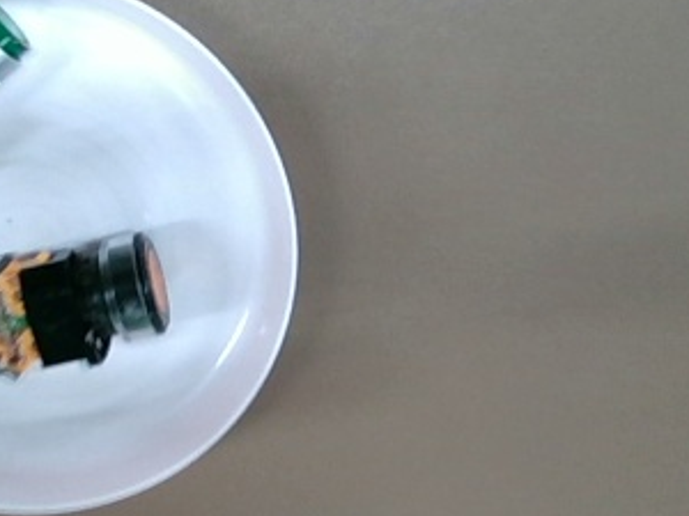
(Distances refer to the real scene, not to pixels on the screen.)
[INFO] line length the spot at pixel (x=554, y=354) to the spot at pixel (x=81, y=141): 18.7 centimetres
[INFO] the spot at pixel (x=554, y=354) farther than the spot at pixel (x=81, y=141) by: 4.9 centimetres
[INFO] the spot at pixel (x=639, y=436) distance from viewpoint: 35.4 centimetres
